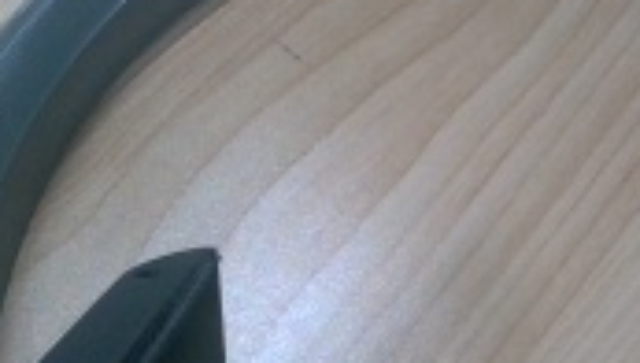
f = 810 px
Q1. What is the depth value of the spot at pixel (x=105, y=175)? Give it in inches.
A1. around 6.7 inches

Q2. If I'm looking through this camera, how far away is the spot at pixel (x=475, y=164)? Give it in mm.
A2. around 172 millimetres

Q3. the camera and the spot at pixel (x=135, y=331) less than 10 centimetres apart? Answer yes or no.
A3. yes

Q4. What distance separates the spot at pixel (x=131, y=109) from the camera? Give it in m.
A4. around 0.178 metres

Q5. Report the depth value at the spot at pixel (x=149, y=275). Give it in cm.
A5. around 9.9 centimetres

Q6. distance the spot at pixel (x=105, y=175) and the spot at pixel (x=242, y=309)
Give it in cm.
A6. around 4.1 centimetres

